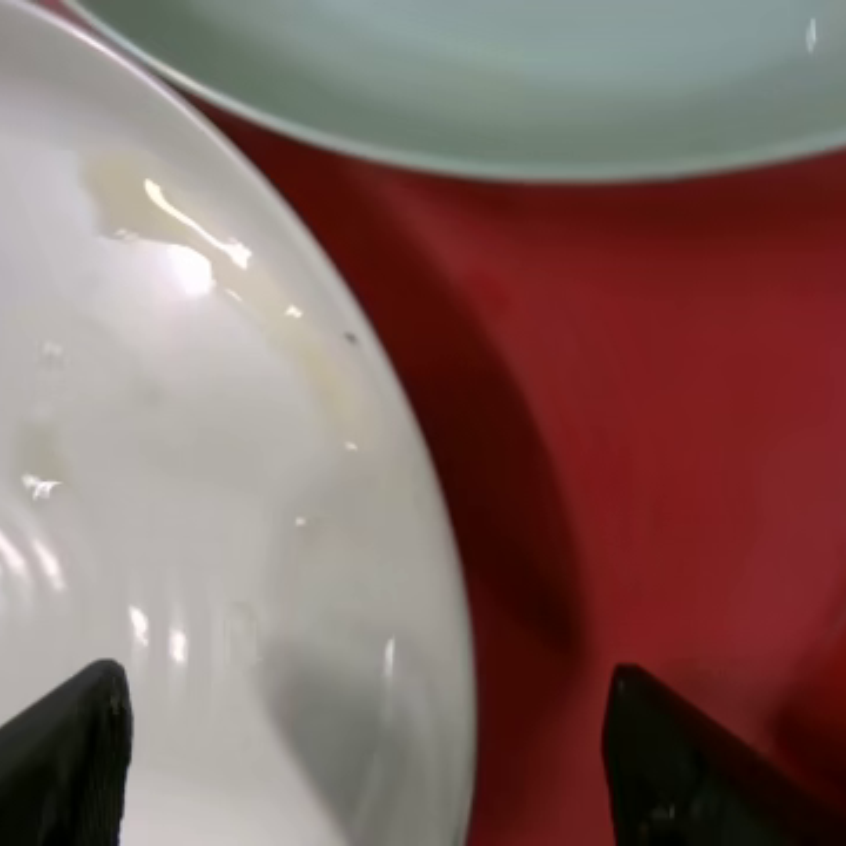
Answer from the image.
the white plate at (x=62, y=461) offset from fingertips = 5 cm to the left, 2 cm up, 3 cm forward
finger alignment to the red tray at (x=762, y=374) = 5 cm to the right, 4 cm up
range to the red tray = 9 cm
